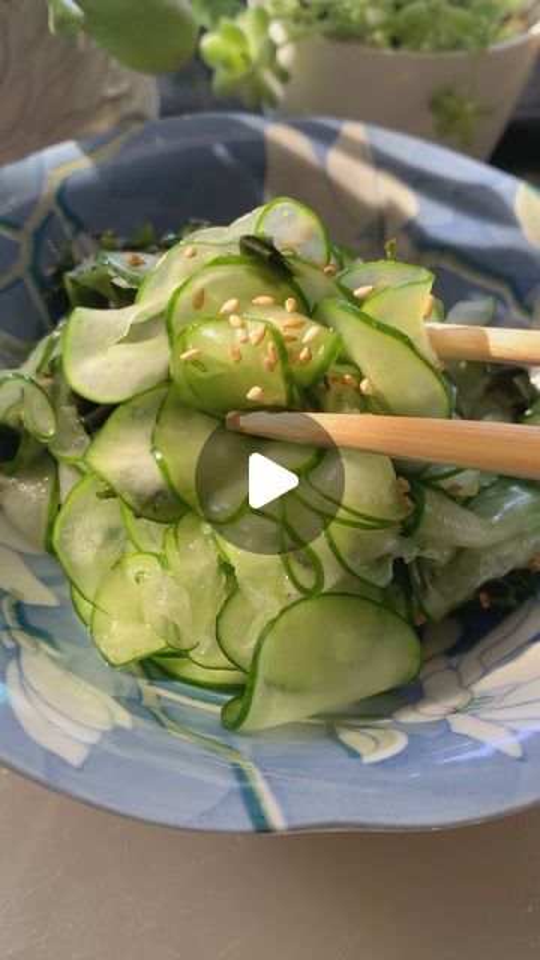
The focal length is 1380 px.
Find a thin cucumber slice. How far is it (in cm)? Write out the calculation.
Pixel: (323, 660)
Edge pixels: (224, 707), (407, 624)
Apparent size = sqrt((407 - 224)^2 + (707 - 624)^2) = 201 px
True size: about 4.2 cm
Depth = focal length * true size / apparent size = 1380 * 4.2 / 201 = 28.8 cm
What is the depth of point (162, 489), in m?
0.301
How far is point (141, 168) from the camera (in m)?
0.394
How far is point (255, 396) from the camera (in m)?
0.295
